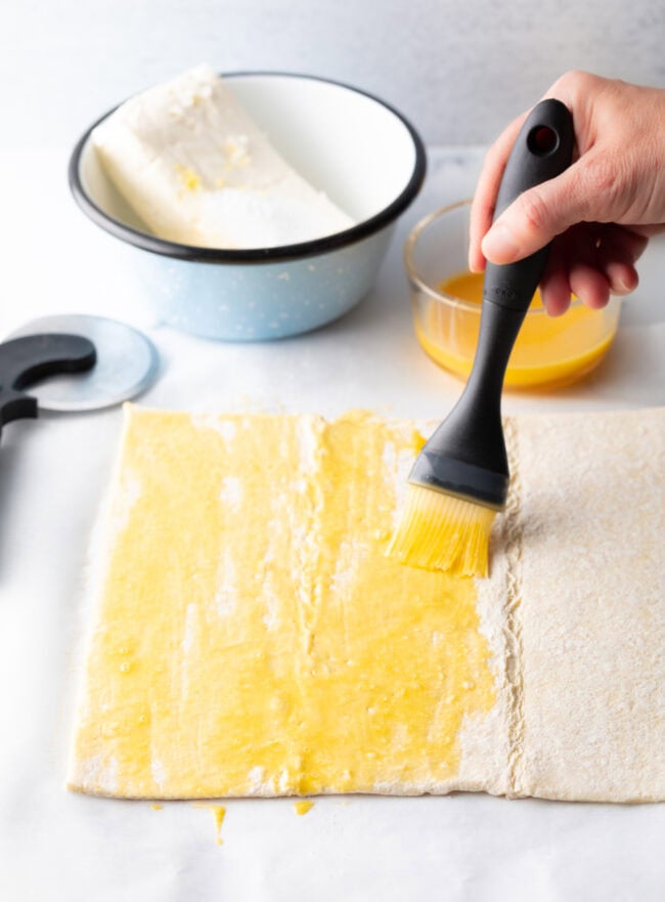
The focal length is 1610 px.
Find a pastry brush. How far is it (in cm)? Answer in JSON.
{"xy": [474, 423], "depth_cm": 61.6}
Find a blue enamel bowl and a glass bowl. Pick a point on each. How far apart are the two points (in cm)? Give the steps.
Blue enamel bowl: pixel (287, 272), depth ≈ 69.5 cm
Glass bowl: pixel (461, 316), depth ≈ 69.5 cm
Offset in the image plane ≈ 7.7 cm
Depth offset = 69.5 − 69.5 = 0.0 cm
Distance = √(offset in the image plane² + depth offset²) = √(7.7² + 0.0²) = 7.7 cm
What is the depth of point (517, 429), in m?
0.67
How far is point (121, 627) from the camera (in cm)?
60.4
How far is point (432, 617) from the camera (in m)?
0.60
